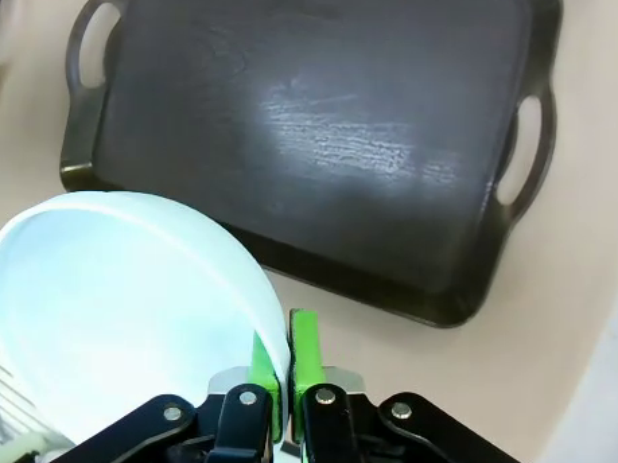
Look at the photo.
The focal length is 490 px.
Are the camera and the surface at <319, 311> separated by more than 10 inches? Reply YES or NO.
YES.

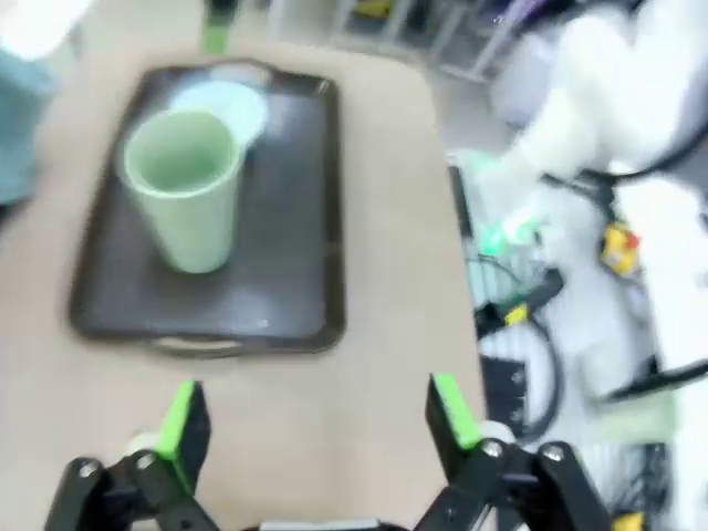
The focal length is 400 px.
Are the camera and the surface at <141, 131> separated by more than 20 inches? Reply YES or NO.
NO.

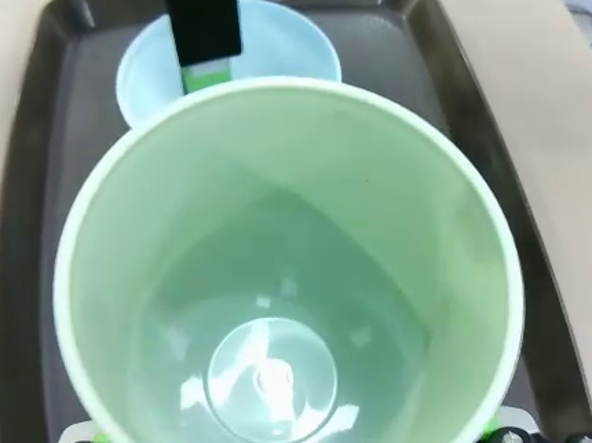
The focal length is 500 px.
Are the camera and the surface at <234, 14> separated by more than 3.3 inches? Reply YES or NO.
YES.

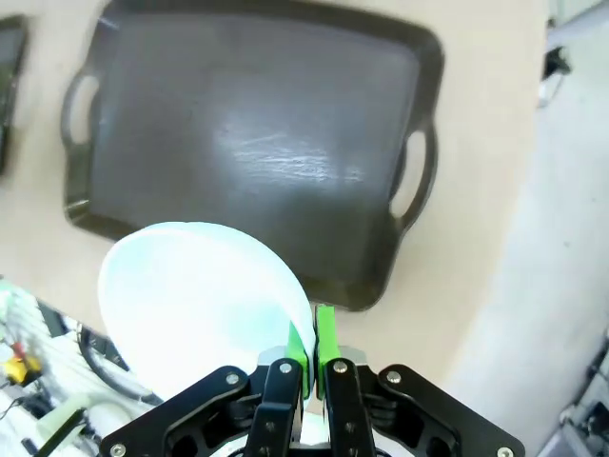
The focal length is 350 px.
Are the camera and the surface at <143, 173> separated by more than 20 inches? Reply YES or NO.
NO.

